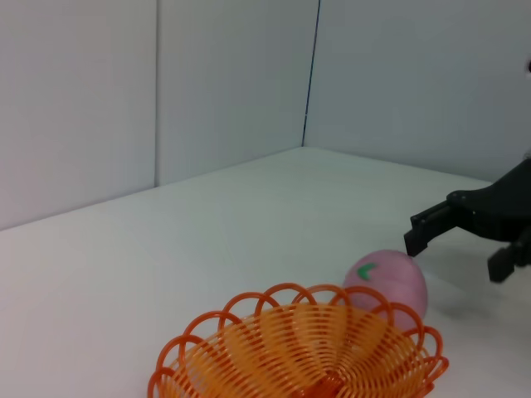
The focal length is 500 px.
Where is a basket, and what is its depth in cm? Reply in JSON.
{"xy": [307, 347], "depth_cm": 32.5}
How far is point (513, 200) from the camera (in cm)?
37.8
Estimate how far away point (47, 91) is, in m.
0.479
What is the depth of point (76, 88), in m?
0.504
